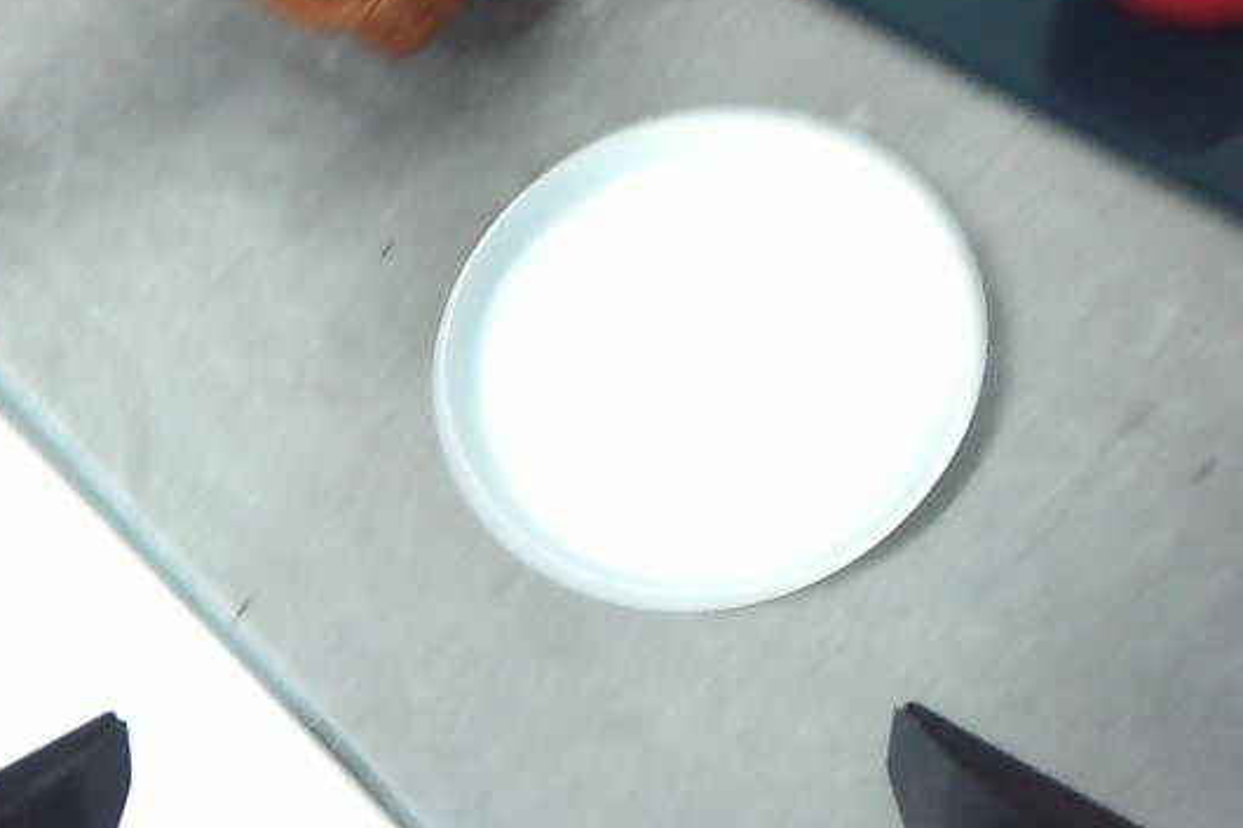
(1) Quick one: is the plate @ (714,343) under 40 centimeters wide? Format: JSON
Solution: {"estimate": true}
